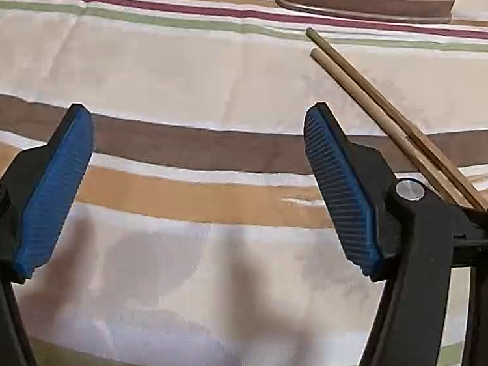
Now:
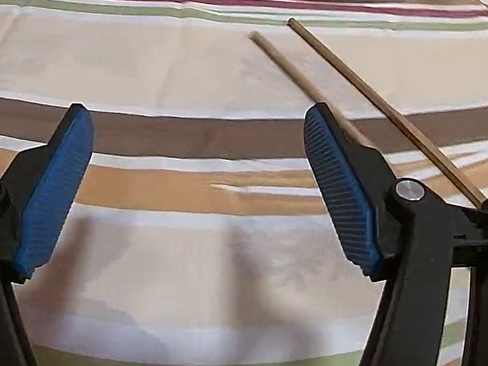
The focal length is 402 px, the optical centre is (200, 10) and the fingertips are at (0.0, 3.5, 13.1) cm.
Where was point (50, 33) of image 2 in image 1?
[109, 44]
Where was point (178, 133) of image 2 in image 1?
[246, 148]
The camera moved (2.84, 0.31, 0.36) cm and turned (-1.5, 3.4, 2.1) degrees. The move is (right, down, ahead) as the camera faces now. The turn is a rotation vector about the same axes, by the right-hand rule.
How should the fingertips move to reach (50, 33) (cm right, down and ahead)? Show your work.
In image 1: (109, 44)
Lens distortion: too large to triangulate
Estimated depth: about 28.2 cm
Right of the camera: about -11.1 cm
Down from the camera: about 1.7 cm
Offset = (right, down, depth) - fingertips = (-11.1, 1.7, 28.2) - (0.0, 3.5, 13.1) = (-11.1, -1.8, 15.1) cm
Between the fingers? no
